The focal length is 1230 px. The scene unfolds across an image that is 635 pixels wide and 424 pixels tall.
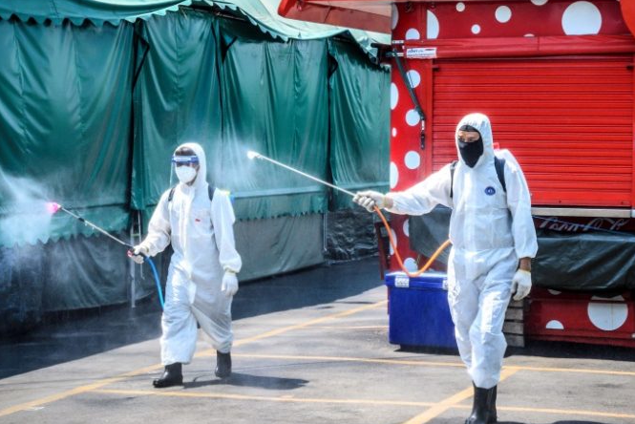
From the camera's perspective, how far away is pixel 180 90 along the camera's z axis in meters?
15.2

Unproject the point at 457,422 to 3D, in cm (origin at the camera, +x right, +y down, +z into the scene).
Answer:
(95, 142, 831)

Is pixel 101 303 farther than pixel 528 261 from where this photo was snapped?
Yes

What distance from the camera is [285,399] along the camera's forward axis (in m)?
9.09

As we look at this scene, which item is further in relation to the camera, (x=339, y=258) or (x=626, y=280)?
(x=339, y=258)

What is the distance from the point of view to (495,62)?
11303 millimetres

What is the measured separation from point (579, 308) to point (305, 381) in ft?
9.53

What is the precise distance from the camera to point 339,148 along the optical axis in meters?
19.6

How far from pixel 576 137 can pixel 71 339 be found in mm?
5324

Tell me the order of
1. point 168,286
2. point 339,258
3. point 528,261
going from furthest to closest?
point 339,258, point 168,286, point 528,261

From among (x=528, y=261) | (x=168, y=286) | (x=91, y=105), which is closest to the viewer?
(x=528, y=261)

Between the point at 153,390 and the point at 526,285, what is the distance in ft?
10.2

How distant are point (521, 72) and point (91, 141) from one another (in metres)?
5.03

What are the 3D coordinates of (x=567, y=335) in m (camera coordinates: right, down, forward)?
(2.30, 1.14, 11.27)

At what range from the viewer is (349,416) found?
27.8 ft

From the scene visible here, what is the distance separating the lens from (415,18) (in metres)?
11.5

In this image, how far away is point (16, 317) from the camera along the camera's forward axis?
12544 millimetres

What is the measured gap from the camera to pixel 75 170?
1336cm

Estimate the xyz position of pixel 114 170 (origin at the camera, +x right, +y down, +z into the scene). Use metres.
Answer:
(-2.33, -0.48, 14.06)

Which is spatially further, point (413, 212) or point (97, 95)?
point (97, 95)

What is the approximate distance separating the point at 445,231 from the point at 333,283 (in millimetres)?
6052

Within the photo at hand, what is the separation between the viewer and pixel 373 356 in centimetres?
1103

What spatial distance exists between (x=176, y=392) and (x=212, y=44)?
7.28m
